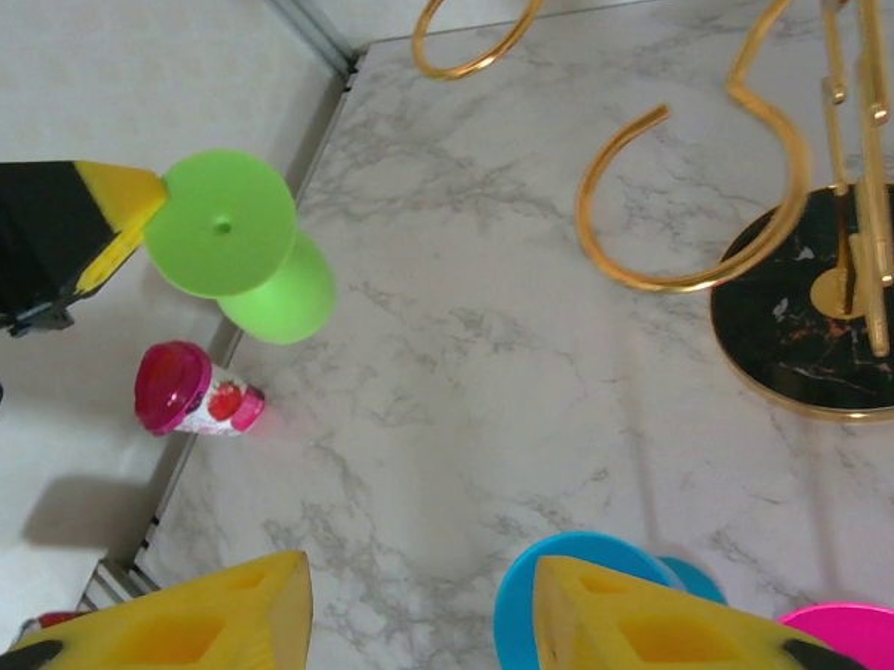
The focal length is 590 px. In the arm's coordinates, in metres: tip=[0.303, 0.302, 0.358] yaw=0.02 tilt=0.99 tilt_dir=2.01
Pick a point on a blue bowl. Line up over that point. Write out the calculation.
Blue bowl: pixel (516, 648)
Where the gripper would land: (722, 620)
Error right in the picture ≈ -0.065 m
Error up in the picture ≈ -0.014 m
Picture right, in the arm's axes = (cos(yaw), sin(yaw)) = (cos(0.02), sin(0.02)) = (1.000, 0.020)
Picture up, in the arm's axes = (-sin(yaw), cos(yaw)) = (-0.020, 1.000)
Move = error right × picture right + error up × picture up = -0.065 × (1.000, 0.020) + (-0.014) × (-0.020, 1.000) = (-0.065, -0.015) m
Target = tip + move = (0.303, 0.302) + (-0.065, -0.015) = (0.238, 0.287) m
Distance to move = √((-0.065)² + (-0.015)²) = 0.067 m
Lined up already (within 0.02 m)? 0.067 ≥ 0.02, so no
